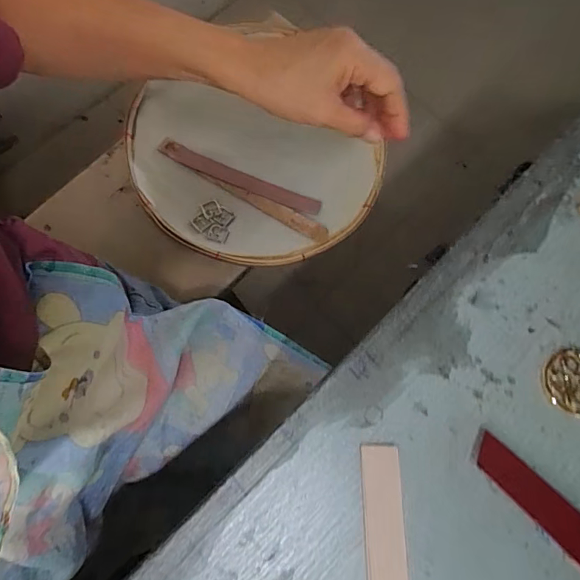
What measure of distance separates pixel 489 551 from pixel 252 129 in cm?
52.6

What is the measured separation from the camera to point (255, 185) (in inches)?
23.44

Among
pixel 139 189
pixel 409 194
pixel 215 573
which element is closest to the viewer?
pixel 215 573

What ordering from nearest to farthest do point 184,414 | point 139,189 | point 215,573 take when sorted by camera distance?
point 215,573 < point 184,414 < point 139,189

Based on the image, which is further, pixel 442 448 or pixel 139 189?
pixel 139 189

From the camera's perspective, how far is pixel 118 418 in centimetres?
35.6

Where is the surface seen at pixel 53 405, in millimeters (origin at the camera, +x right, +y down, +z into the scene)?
(-171, 83, 331)

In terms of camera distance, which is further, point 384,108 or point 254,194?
point 254,194

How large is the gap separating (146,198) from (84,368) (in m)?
0.281

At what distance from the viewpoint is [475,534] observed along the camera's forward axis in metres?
0.313

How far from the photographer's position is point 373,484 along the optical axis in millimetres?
311

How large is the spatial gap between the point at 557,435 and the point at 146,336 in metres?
0.347

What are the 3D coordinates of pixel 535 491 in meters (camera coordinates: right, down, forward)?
(0.158, 0.129, 0.307)

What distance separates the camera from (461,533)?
1.025 feet

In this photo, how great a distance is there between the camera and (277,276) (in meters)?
1.151

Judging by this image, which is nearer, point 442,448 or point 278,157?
point 442,448

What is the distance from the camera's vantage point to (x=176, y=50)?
1.001 ft

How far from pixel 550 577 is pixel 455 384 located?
0.426ft

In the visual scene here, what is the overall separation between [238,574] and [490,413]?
0.649 feet

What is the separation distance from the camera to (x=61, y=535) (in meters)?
0.361

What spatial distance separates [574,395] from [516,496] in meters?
0.084

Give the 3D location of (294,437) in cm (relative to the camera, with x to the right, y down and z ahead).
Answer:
(0.3, 9.9, 31.7)

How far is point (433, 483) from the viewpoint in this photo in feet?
1.037
